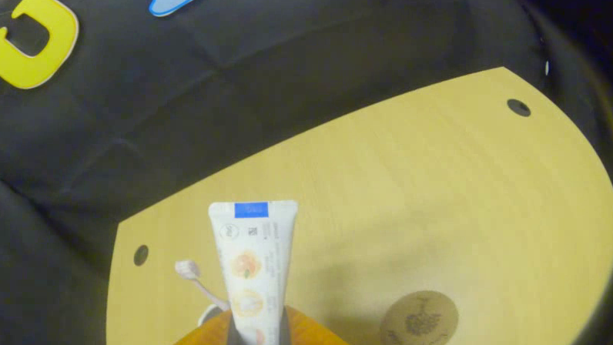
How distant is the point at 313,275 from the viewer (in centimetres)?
30.8

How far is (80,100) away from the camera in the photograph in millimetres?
343

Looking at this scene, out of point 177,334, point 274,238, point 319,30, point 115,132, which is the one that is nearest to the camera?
point 274,238

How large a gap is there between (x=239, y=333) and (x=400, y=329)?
221mm

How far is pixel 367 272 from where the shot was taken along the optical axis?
0.287m

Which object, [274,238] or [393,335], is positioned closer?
[274,238]

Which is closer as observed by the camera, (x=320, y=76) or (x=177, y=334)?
(x=177, y=334)

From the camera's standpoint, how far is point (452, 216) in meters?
0.295

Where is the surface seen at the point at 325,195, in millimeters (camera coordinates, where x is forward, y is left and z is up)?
(391, -31, -42)

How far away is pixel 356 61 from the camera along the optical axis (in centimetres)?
43.7

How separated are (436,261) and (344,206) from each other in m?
0.162

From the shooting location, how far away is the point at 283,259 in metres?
0.101

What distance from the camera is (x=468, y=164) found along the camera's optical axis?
0.332 m

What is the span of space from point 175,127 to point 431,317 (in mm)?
586

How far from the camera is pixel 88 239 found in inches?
20.24

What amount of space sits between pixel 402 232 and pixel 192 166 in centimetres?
49.4

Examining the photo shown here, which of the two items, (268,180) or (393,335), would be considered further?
(268,180)

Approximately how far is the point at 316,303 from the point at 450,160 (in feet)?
1.021

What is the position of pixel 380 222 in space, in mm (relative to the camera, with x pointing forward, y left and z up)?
(329, -106, -74)

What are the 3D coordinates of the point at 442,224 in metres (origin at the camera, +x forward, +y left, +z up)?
(0.293, -0.188, -0.070)

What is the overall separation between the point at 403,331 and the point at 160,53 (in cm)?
60.6

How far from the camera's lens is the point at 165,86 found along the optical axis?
399 mm

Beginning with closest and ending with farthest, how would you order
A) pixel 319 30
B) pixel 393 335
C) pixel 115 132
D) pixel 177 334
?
pixel 393 335, pixel 177 334, pixel 319 30, pixel 115 132
